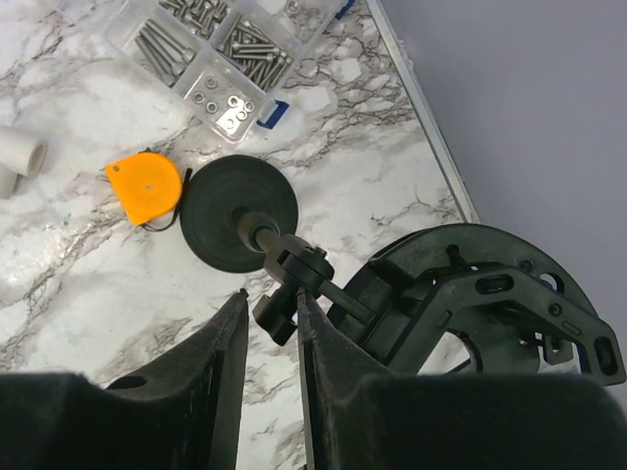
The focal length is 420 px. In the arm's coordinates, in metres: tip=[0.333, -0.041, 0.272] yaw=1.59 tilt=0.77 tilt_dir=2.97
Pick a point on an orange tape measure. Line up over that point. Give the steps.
Orange tape measure: pixel (146, 188)
Where the gripper would land: (234, 238)
Error right in the image ≈ -0.075 m
Error up in the image ≈ 0.046 m
Image right, in the arm's axes = (cos(yaw), sin(yaw)) = (cos(1.59), sin(1.59)) = (-0.019, 1.000)
Image up, in the arm's axes = (-sin(yaw), cos(yaw)) = (-1.000, -0.019)
Move = error right × image right + error up × image up = -0.075 × (-0.019, 1.000) + 0.046 × (-1.000, -0.019) = (-0.045, -0.076) m
Goal = tip + move = (0.333, -0.041) + (-0.045, -0.076) = (0.288, -0.117) m
Length of the move = √((-0.045)² + (-0.076)²) = 0.088 m
Lined up before the move (within 0.02 m)? 0.088 ≥ 0.02, so no
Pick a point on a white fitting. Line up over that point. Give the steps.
White fitting: pixel (4, 161)
Where the gripper would land: (234, 238)
Error right in the image ≈ -0.180 m
Error up in the image ≈ 0.068 m
Image right, in the arm's axes = (cos(yaw), sin(yaw)) = (cos(1.59), sin(1.59)) = (-0.019, 1.000)
Image up, in the arm's axes = (-sin(yaw), cos(yaw)) = (-1.000, -0.019)
Move = error right × image right + error up × image up = -0.180 × (-0.019, 1.000) + 0.068 × (-1.000, -0.019) = (-0.065, -0.181) m
Goal = tip + move = (0.333, -0.041) + (-0.065, -0.181) = (0.268, -0.222) m
Length of the move = √((-0.065)² + (-0.181)²) = 0.192 m
Lined up before the move (within 0.02 m)? 0.192 ≥ 0.02, so no
